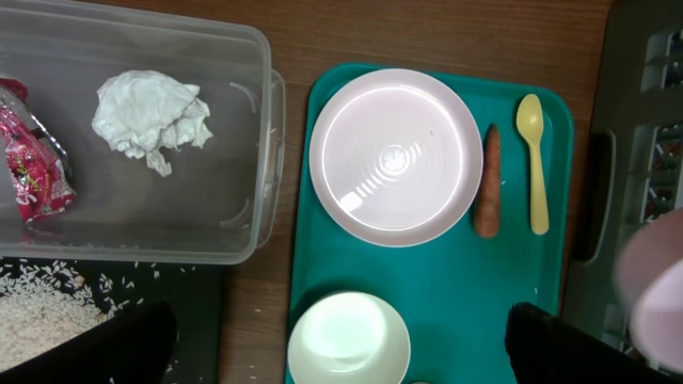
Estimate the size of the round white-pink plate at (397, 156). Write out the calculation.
Actual span ≈ 18.8 cm
Edges: (396, 69), (396, 245)
Apparent span = 245 - 69 = 176 px
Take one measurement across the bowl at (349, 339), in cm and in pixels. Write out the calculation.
Actual span ≈ 11.9 cm
Edges: (290, 338), (409, 338)
Apparent span = 409 - 290 = 119 px
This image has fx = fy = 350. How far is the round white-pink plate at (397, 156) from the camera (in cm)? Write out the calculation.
Depth = focal length * actual span / apparent span = 350 * 18.8 / 176 = 37.4 cm
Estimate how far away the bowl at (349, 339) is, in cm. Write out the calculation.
Depth = focal length * actual span / apparent span = 350 * 11.9 / 119 = 35.0 cm
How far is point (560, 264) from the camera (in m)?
0.40
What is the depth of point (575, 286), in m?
0.40
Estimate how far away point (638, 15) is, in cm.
37.7
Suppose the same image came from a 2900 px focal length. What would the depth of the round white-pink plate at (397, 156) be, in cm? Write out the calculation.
Depth = focal length * actual span / apparent span = 2900 * 18.8 / 176 = 309.8 cm
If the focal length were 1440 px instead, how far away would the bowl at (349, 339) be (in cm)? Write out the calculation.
Depth = focal length * actual span / apparent span = 1440 * 11.9 / 119 = 144.0 cm
